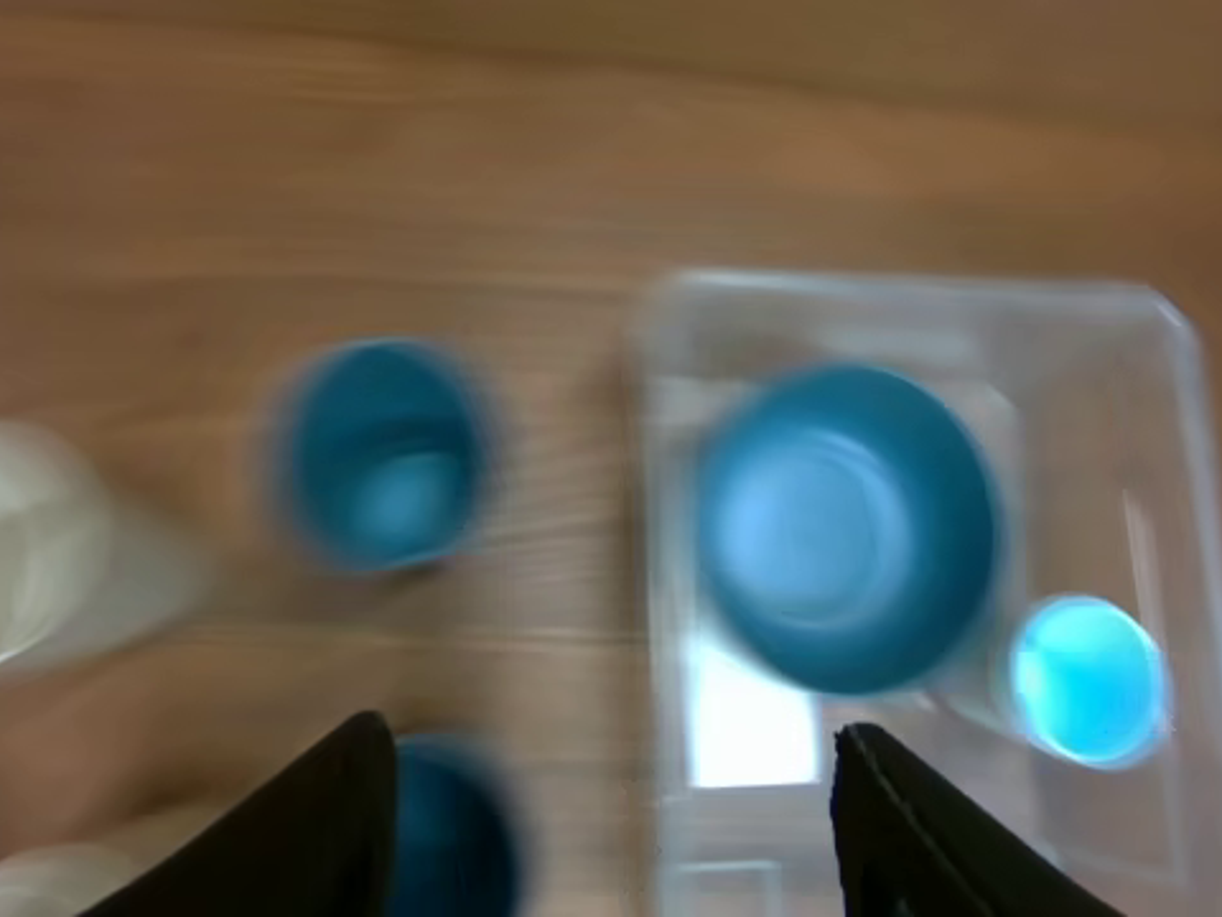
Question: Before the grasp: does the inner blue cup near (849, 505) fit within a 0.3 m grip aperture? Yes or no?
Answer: yes

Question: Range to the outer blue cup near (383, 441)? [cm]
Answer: 41 cm

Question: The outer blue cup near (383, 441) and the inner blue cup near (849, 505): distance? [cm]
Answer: 26 cm

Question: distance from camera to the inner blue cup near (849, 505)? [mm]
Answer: 484 mm

